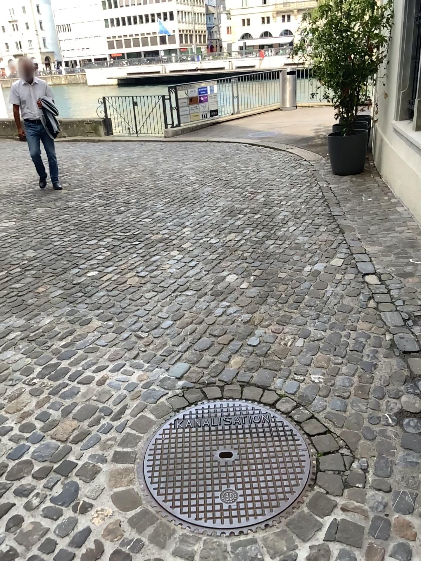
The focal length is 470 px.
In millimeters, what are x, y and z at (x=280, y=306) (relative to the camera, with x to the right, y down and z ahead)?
(479, 218, 3135)

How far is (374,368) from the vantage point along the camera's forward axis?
2.44m

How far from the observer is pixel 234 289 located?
135 inches

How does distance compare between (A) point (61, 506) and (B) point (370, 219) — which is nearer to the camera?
(A) point (61, 506)

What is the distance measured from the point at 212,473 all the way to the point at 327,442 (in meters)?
0.50

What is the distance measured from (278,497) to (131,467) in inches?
23.9

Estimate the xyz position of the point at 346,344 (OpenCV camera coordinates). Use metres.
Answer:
(0.79, 0.40, 2.67)

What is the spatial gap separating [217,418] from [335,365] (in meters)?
0.74

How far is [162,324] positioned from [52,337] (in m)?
0.69

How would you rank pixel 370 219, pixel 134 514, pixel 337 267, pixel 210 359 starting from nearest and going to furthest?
pixel 134 514, pixel 210 359, pixel 337 267, pixel 370 219

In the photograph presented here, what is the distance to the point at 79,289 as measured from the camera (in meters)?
3.57

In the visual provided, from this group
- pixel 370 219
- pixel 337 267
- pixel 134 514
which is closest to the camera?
pixel 134 514

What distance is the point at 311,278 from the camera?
3527mm

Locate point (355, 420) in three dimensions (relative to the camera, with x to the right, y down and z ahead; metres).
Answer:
(0.65, 0.66, 2.09)

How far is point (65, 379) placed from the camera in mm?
2504

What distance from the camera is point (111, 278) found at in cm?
372

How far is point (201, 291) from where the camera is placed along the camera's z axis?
3.42 meters

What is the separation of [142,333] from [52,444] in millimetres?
975

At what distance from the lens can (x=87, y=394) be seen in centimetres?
237

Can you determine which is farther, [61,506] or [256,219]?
[256,219]

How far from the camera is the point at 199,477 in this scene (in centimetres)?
185

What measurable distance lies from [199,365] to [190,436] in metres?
0.54
